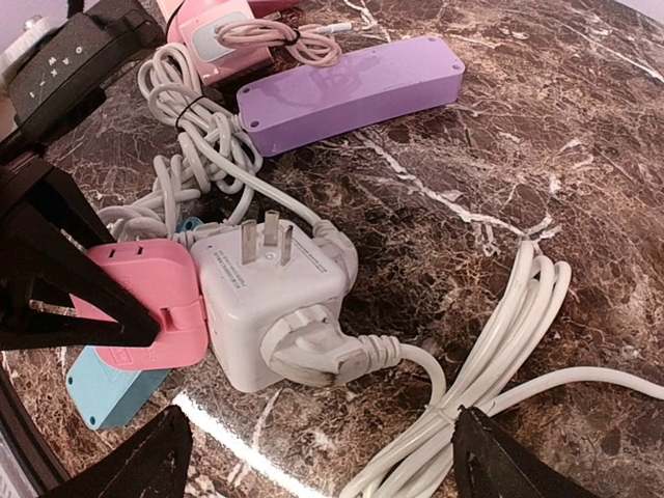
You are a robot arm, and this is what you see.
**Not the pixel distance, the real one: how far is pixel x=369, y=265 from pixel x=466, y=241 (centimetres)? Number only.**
6.1

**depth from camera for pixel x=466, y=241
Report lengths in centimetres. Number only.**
20.3

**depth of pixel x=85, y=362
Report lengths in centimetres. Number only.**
19.8

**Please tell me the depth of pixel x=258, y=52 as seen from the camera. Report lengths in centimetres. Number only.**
24.4

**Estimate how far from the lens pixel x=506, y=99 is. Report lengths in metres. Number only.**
0.231

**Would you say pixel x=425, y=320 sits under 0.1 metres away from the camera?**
no

